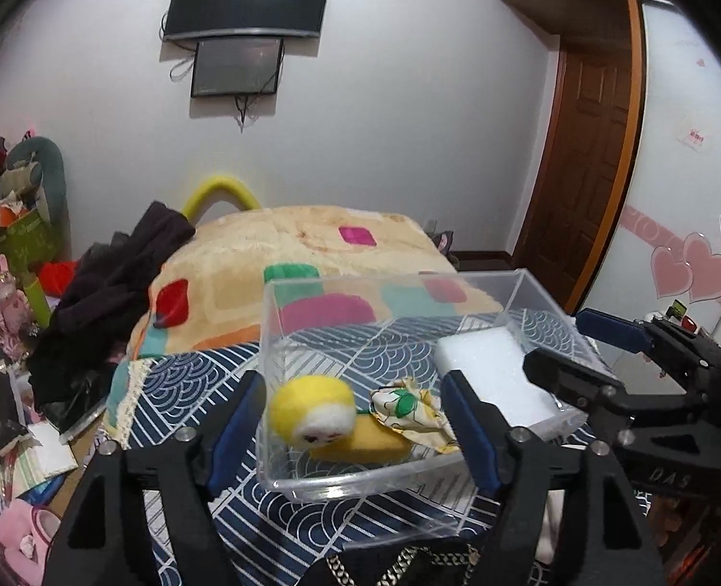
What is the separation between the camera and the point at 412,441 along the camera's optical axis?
165 millimetres

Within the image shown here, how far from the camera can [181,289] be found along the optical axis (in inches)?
18.40

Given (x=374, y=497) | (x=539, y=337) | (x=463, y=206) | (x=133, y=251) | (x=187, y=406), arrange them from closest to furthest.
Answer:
(x=374, y=497) → (x=187, y=406) → (x=539, y=337) → (x=133, y=251) → (x=463, y=206)

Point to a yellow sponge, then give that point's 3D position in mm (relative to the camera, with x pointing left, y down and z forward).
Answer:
(363, 445), at (-2, 94, 166)

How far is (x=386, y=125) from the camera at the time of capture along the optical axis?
1.401 metres

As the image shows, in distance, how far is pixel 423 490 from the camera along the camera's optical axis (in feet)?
0.571

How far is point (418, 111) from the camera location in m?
1.403

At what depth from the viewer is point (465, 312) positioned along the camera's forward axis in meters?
0.289

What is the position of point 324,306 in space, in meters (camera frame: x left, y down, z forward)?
(0.031, 0.011, 0.254)

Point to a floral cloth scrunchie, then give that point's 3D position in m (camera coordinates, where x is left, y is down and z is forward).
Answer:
[409,410], at (-0.028, 0.068, 0.160)

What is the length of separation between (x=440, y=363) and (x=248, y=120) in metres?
1.389

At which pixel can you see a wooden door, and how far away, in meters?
(581, 181), 1.470 meters

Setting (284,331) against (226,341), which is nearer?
(284,331)

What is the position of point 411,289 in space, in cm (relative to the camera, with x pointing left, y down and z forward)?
(-4.6, -0.3, 26.2)

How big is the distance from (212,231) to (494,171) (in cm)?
187.3

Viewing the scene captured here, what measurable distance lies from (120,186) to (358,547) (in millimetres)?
1635

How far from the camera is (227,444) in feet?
0.233

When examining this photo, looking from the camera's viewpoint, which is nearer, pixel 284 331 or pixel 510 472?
pixel 510 472

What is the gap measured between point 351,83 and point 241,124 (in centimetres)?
57.5

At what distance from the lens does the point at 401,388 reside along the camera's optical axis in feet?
0.590

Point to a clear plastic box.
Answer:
[277,334]

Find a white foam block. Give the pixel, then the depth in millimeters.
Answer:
(490, 373), 223 millimeters

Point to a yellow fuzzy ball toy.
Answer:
[312,413]
